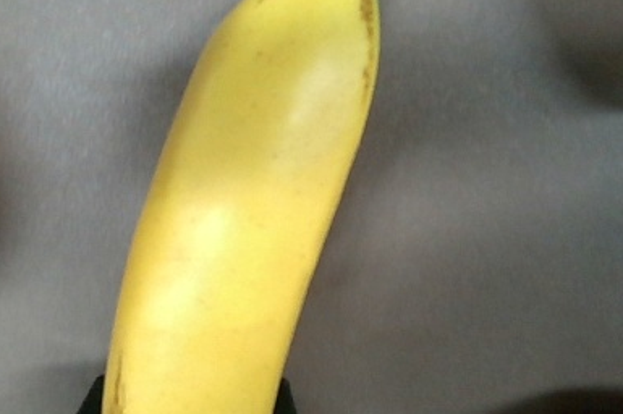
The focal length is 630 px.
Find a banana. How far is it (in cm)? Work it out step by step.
Pixel: (269, 118)
Endpoints: (135, 235), (307, 281)
Span in the image = √((307 − 135)² + (281 − 235)²) = 178 px
Actual span ≈ 3.4 cm
Distance from the camera = focal length × actual span / span in the image = 630 × 3.4 / 178 = 12.0 cm
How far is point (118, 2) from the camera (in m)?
0.15
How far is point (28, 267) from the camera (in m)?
0.16
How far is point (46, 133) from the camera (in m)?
0.15
